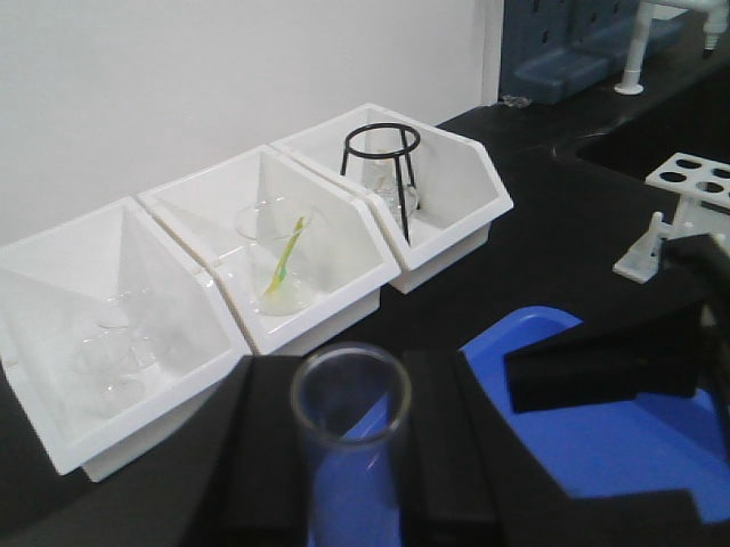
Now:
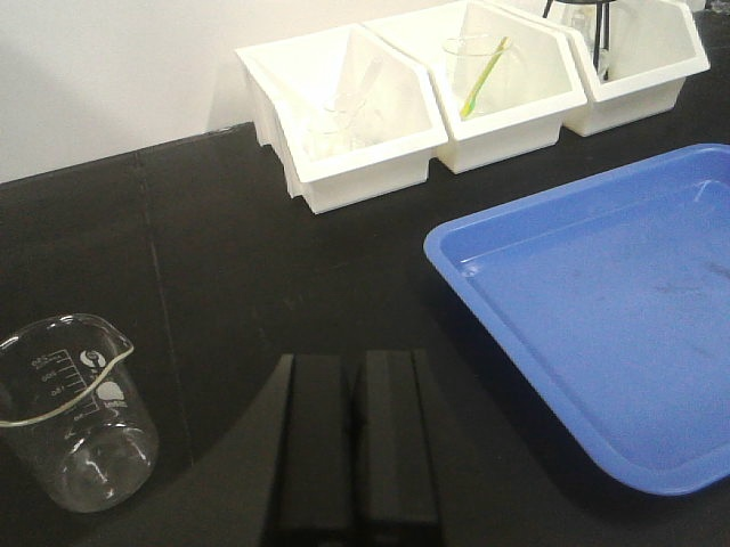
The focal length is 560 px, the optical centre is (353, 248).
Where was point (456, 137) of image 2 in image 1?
[262, 351]
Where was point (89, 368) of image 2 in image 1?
out of view
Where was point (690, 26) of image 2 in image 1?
[488, 167]
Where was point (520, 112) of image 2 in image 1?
[331, 302]
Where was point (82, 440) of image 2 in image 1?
out of view
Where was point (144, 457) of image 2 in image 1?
out of view
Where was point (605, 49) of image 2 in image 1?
[411, 186]
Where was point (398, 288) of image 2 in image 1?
out of view
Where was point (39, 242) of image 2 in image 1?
out of view
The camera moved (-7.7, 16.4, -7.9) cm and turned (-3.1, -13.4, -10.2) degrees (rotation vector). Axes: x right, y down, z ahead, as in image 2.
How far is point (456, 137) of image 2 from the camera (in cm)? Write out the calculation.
In image 1: (262, 351)
Lens distortion: small
Corrected for the turn = (262, 351) rotated by (3.1, 13.4, 10.2) degrees = (380, 313)
Parallax in y = 313 − 137 = 176 px
Pixels from centre = 313 − 248 = 65 px
Depth = (focal length × move down − pixels from centre × move ahead) / parallax = (560 × 16.4 − 65 × (-7.9)) / 176 = (9184 − (-513.5)) / 176 = 9697.5 / 176 = 55.1 cm
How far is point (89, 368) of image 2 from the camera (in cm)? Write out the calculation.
In image 1: out of view, so can't triangulate
Depth by eye ≈ 36.2 cm
